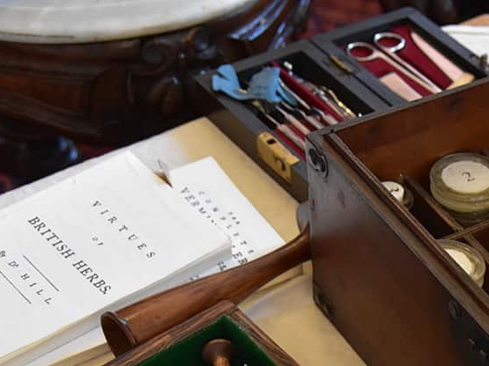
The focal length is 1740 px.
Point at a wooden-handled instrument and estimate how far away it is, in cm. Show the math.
Pixel: (199, 296)
Edges: (105, 337), (310, 247)
Span in pixels = √((310 - 105)² + (337 - 247)²) = 224 px
True span ≈ 13.7 cm
Distance from the camera = focal length × true span / span in pixels = 1740 × 13.7 / 224 = 106.4 cm
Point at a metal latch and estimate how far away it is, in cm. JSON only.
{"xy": [483, 356], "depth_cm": 93.6}
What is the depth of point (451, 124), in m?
1.086
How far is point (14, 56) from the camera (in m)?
1.355
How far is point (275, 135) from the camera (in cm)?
120.5
